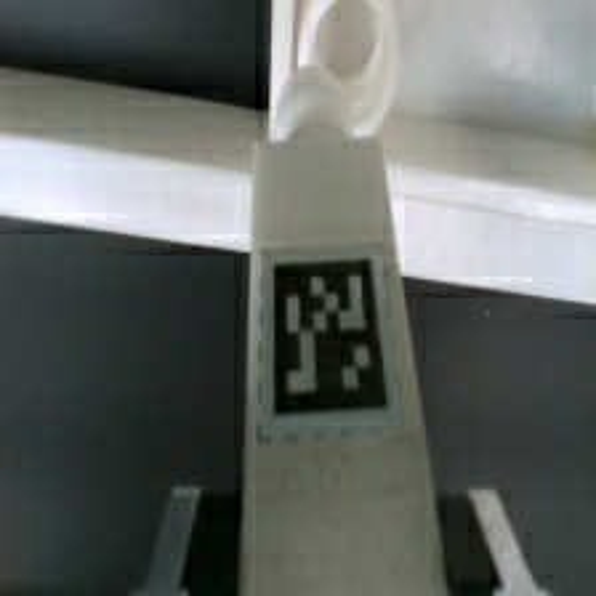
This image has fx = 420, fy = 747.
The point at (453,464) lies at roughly 25.3 cm from the camera.
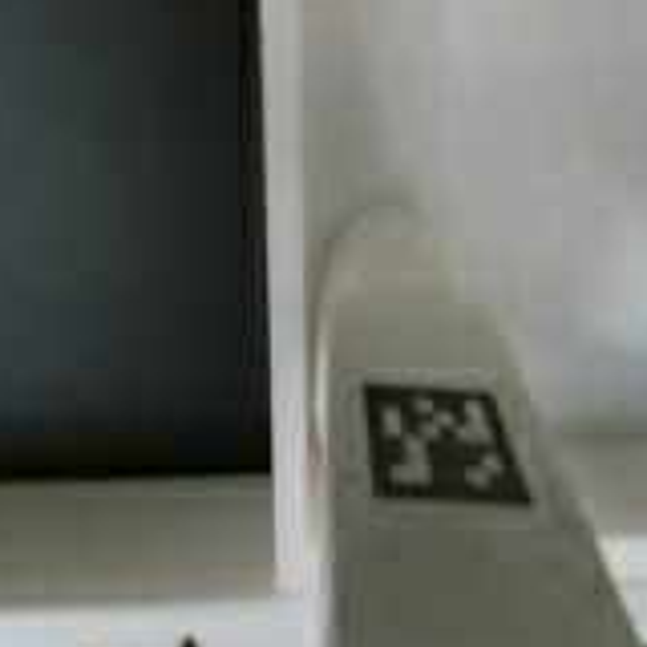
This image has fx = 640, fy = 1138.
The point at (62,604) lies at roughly 14.1 cm from the camera.
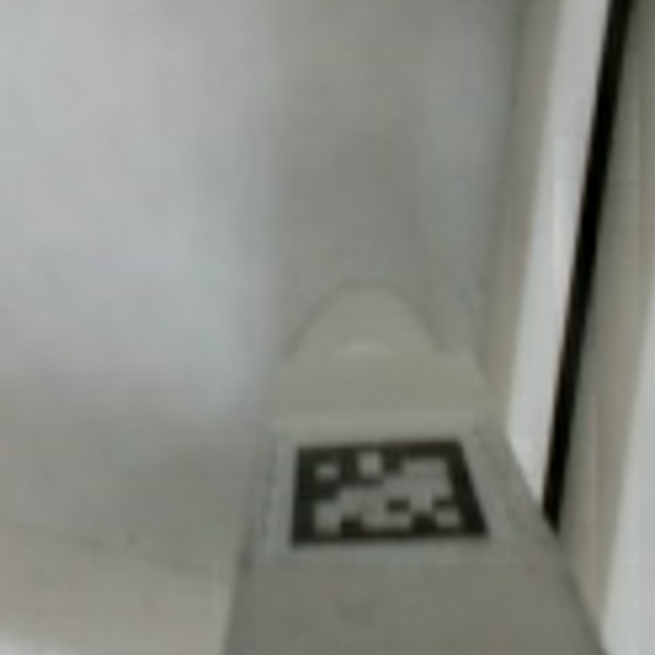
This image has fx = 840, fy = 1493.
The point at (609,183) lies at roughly 13.1 cm from the camera.
